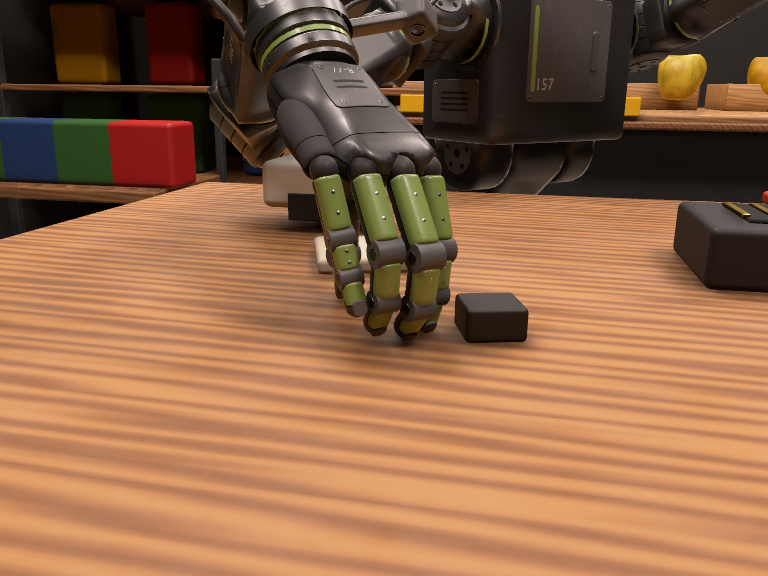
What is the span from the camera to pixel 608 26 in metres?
1.051

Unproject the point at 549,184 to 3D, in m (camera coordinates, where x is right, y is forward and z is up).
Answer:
(0.731, 3.138, 0.457)

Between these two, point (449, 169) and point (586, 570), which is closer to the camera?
point (586, 570)

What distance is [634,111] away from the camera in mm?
2739

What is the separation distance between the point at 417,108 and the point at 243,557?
281.8 cm

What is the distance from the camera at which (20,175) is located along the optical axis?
112.14 inches

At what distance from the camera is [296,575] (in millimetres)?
203

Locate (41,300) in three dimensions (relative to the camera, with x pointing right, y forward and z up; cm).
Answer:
(-22.1, 45.8, -0.8)

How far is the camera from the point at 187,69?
4018 millimetres

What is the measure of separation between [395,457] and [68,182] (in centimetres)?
288.0

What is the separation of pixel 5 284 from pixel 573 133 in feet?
2.701

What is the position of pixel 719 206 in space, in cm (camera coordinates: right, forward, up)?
(27.1, 57.5, 6.6)

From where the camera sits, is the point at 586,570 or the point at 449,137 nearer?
the point at 586,570

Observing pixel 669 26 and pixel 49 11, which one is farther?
pixel 49 11

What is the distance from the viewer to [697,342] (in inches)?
15.55

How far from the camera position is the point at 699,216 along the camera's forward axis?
0.535 meters

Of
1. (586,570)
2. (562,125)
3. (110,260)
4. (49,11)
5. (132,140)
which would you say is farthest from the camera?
(49,11)

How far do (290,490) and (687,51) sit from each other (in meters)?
6.462

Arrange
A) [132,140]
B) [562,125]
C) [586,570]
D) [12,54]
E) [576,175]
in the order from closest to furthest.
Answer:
[586,570] < [562,125] < [576,175] < [132,140] < [12,54]

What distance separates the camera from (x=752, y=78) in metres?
3.223

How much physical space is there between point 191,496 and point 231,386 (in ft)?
0.303

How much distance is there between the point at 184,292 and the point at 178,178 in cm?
240.2

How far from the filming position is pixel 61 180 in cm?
281.7
